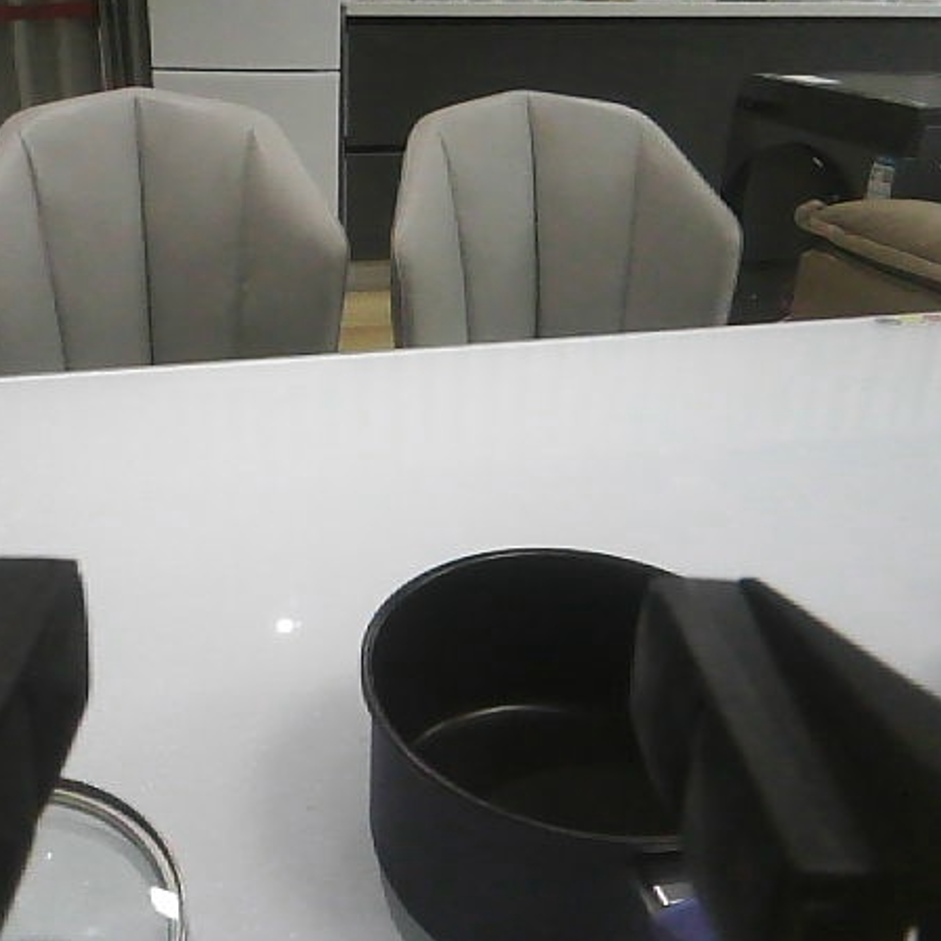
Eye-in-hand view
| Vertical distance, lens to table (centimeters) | 33.9 |
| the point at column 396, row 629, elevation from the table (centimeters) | 7.9 |
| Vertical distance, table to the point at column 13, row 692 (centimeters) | 26.6 |
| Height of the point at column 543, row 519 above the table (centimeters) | 0.0 |
